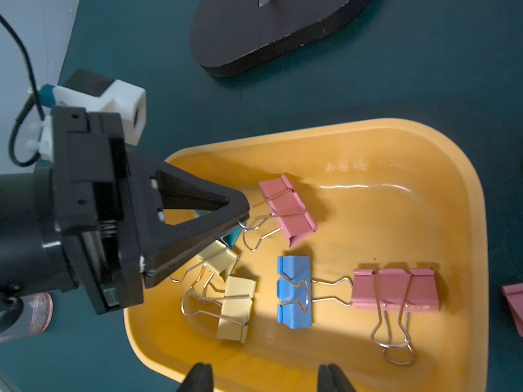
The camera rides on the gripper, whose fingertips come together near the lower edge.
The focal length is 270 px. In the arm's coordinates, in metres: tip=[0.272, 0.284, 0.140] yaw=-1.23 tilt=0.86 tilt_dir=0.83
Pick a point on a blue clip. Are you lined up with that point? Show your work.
Blue clip: at (295, 283)
Spot straight below the gripper: (340, 343)
Gap right in the picture ≈ -0.029 m
Gap up in the picture ≈ 0.041 m
Picture right, in the arm's axes = (cos(yaw), sin(yaw)) = (cos(-1.23), sin(-1.23)) = (0.334, -0.942)
Picture up, in the arm's axes = (-sin(yaw), cos(yaw)) = (0.942, 0.334)
Move = gap right * picture right + gap up * picture up = -0.029 * (0.334, -0.942) + 0.041 * (0.942, 0.334) = (0.029, 0.041) m
Goal = tip + move = (0.272, 0.284) + (0.029, 0.041) = (0.301, 0.325) m
Length of the move = sqrt(0.029^2 + 0.041^2) = 0.050 m
Lined up (within 0.02 m)? 0.050 >= 0.02, so no
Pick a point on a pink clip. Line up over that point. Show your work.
Pink clip: at (287, 206)
Spot straight below the gripper: (340, 343)
Gap right in the picture ≈ -0.029 m
Gap up in the picture ≈ 0.098 m
Picture right, in the arm's axes = (cos(yaw), sin(yaw)) = (cos(-1.23), sin(-1.23)) = (0.334, -0.942)
Picture up, in the arm's axes = (-sin(yaw), cos(yaw)) = (0.942, 0.334)
Move = gap right * picture right + gap up * picture up = -0.029 * (0.334, -0.942) + 0.098 * (0.942, 0.334) = (0.083, 0.060) m
Goal = tip + move = (0.272, 0.284) + (0.083, 0.060) = (0.355, 0.344) m
Length of the move = sqrt(0.083^2 + 0.060^2) = 0.102 m
Already lined up (within 0.02 m)? 0.102 >= 0.02, so no
